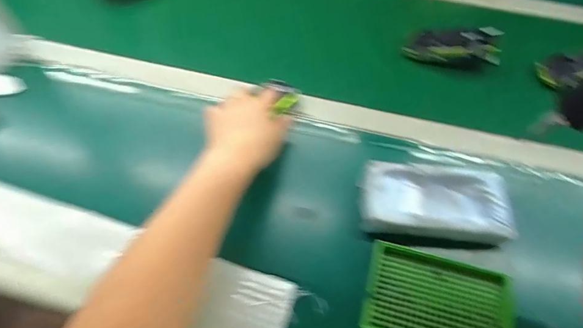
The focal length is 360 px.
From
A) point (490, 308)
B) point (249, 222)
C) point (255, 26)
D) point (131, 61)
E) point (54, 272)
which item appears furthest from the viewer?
point (255, 26)

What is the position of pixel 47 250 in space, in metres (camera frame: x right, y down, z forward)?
(-0.263, 0.093, 0.417)

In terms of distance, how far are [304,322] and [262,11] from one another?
0.683 metres

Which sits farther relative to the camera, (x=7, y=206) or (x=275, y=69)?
(x=275, y=69)

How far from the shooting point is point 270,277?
1.277 ft

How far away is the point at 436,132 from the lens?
0.490 m

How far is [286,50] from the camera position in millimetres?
823

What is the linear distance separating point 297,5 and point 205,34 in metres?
0.268

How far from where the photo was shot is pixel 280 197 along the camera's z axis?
47.5cm

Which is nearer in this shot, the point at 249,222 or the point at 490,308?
the point at 490,308

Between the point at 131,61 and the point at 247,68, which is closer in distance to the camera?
the point at 131,61

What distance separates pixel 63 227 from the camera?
1.397 ft

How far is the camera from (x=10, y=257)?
0.415 m

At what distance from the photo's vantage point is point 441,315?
0.350 metres

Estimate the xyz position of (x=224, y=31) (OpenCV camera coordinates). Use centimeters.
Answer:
(-15.8, -32.0, 88.8)

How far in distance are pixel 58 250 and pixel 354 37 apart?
1.852ft

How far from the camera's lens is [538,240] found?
45.5cm

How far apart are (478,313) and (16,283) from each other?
0.474m

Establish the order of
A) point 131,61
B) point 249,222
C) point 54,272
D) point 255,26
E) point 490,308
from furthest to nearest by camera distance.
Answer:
point 255,26 → point 131,61 → point 249,222 → point 54,272 → point 490,308

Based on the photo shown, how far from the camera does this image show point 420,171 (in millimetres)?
422

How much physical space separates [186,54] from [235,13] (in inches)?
6.95

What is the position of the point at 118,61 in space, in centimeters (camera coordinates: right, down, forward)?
(-26.6, -15.9, 58.3)

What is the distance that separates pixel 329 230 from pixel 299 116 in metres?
0.154
